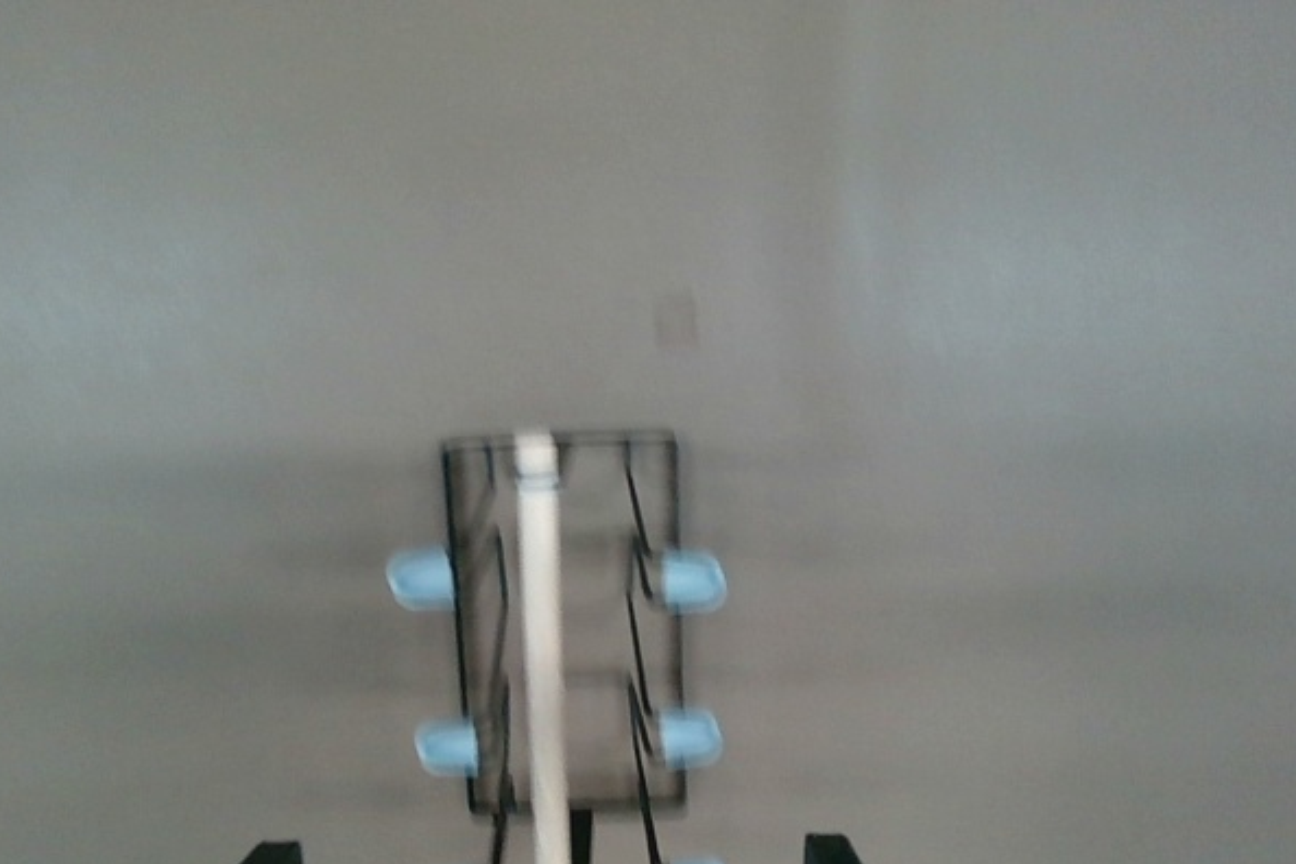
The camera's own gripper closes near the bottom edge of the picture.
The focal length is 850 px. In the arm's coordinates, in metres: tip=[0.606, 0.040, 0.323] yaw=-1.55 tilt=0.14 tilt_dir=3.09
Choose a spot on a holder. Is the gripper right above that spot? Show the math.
Holder: pixel (555, 677)
Where the gripper would land: (598, 515)
Gap right in the image ≈ -0.013 m
Gap up in the image ≈ -0.025 m
Image right, in the arm's axes = (cos(yaw), sin(yaw)) = (cos(-1.55), sin(-1.55)) = (0.021, -1.000)
Image up, in the arm's axes = (-sin(yaw), cos(yaw)) = (1.000, 0.021)
Move = gap right × image right + gap up × image up = -0.013 × (0.021, -1.000) + (-0.025) × (1.000, 0.021) = (-0.025, 0.012) m
Target = tip + move = (0.606, 0.040) + (-0.025, 0.012) = (0.581, 0.052) m
Length of the move = √((-0.025)² + 0.012²) = 0.028 m
Lined up (within 0.02 m)? 0.028 ≥ 0.02, so no
